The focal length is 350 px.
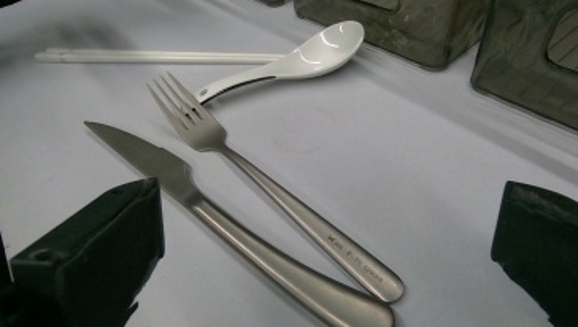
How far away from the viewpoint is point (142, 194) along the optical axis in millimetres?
74

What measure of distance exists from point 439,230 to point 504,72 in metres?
0.102

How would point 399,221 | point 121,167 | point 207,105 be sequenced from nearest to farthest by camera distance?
point 399,221, point 121,167, point 207,105

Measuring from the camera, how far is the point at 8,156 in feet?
0.797

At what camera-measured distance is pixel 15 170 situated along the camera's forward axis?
23.1cm

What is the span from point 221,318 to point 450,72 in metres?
0.193

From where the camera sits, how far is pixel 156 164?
206mm

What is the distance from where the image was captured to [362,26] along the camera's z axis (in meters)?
0.232

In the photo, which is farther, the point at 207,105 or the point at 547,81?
the point at 207,105

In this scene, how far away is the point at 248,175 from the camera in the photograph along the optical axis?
19.0cm

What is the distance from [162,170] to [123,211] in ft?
0.458

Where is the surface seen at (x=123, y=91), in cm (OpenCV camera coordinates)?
(-13.0, -5.7, 27.1)

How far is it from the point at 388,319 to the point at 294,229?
56mm

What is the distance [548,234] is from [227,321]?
4.67 inches

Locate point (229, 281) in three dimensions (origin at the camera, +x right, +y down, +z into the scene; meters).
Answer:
(-0.026, 0.053, 0.153)

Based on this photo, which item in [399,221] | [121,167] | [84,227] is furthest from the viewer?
[121,167]

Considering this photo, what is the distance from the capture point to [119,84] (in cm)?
27.8

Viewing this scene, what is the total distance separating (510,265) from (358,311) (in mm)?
70

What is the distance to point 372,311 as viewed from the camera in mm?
134

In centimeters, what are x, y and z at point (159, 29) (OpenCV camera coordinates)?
(-12.5, -12.9, 33.1)

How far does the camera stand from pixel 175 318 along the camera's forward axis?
0.483 feet

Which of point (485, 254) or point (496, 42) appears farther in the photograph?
point (496, 42)
